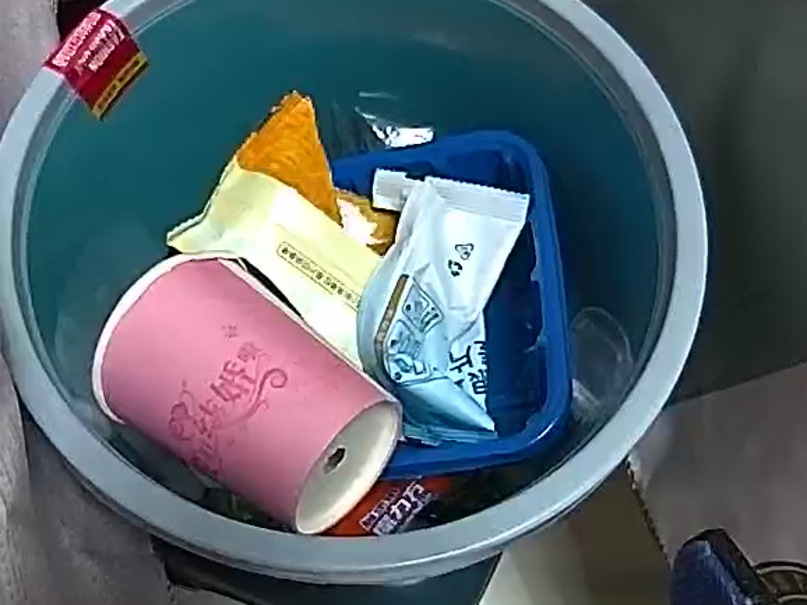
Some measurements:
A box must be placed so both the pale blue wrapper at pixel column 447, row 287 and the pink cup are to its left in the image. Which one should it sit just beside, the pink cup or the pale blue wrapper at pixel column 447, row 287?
The pale blue wrapper.

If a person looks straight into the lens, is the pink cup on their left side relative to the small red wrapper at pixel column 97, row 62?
Yes.

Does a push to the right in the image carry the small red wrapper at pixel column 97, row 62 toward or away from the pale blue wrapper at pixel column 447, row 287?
Toward.

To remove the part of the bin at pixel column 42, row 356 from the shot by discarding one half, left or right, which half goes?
Left.

